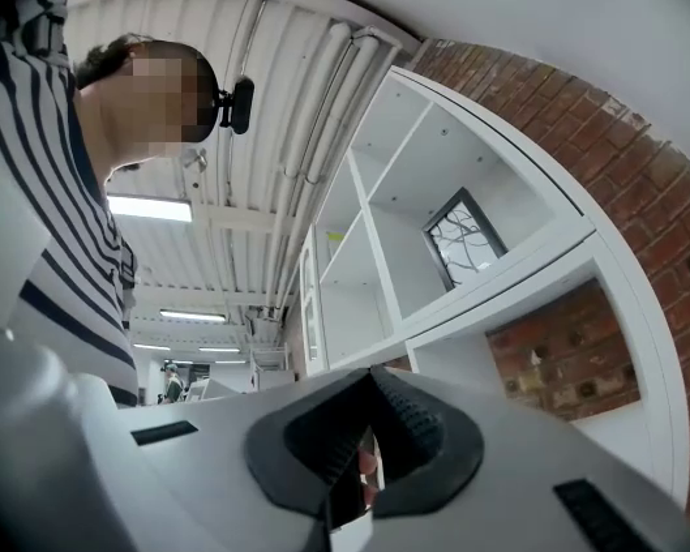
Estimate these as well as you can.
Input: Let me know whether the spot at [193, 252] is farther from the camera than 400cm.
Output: No
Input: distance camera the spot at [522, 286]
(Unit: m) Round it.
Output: 0.15m
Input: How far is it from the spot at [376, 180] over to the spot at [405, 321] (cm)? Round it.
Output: 42cm
